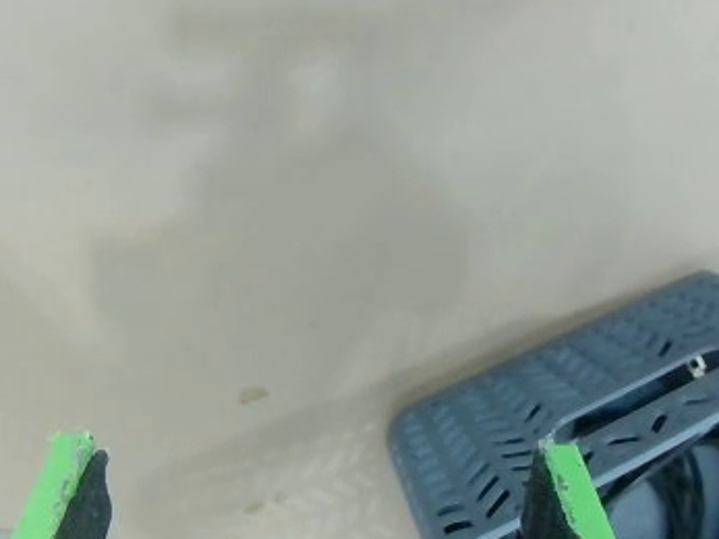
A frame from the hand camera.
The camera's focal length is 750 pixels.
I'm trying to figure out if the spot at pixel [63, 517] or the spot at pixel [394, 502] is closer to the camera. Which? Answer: spot at pixel [63, 517]
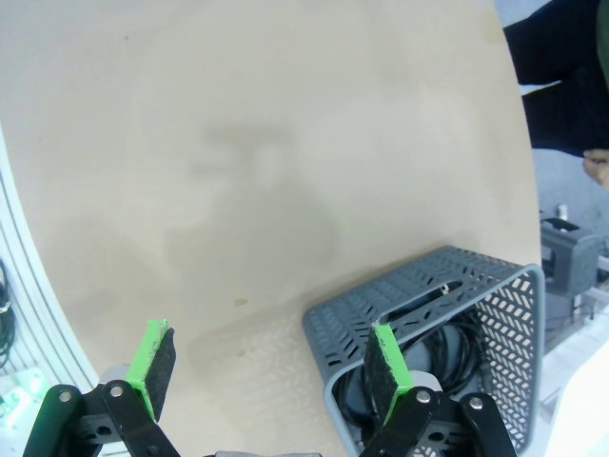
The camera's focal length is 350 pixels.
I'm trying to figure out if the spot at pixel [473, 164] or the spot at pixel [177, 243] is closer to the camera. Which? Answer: spot at pixel [177, 243]
